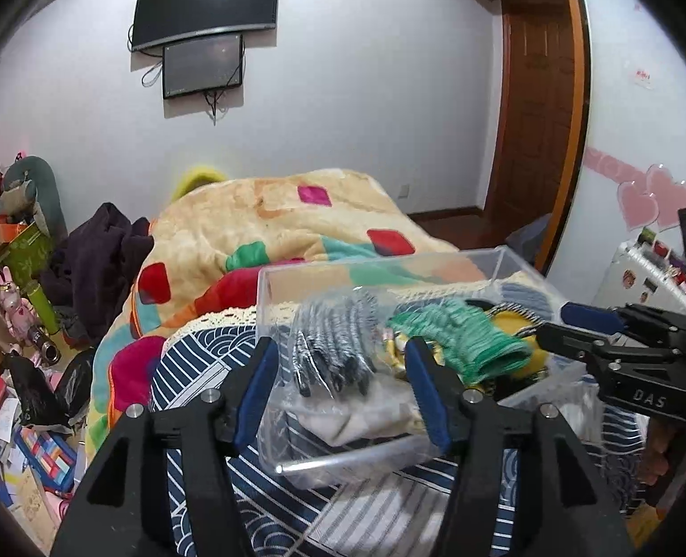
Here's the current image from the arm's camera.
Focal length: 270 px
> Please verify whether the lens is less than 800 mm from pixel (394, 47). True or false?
False.
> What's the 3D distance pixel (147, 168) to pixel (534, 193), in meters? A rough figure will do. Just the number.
2.44
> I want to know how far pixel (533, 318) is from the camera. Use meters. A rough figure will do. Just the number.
0.19
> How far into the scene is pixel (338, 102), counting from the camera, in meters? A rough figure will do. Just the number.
1.28
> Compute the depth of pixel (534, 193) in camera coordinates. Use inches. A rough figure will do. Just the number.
62
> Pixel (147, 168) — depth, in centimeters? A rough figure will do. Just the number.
104
